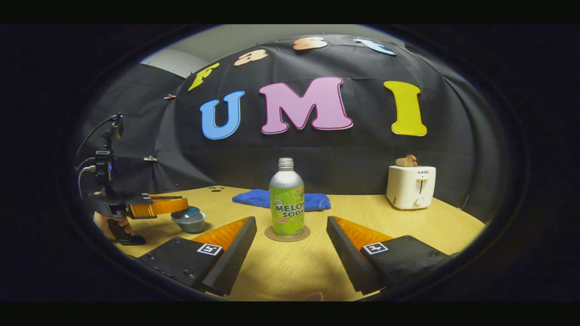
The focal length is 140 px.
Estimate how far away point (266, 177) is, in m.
0.669
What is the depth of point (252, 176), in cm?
69.1
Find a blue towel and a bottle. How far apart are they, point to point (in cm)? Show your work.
Blue towel: at (265, 198), depth ~ 51.5 cm
Bottle: at (287, 203), depth ~ 25.9 cm
Offset in the image plane ~ 10.3 cm
Depth offset = 51.5 - 25.9 = 25.6 cm
Straight-line distance = sqrt(offset in the image plane**2 + depth offset**2) = sqrt(10.3**2 + 25.6**2) = 27.6 cm
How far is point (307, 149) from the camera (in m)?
0.581
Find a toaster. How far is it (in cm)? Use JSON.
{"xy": [411, 185], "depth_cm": 31.5}
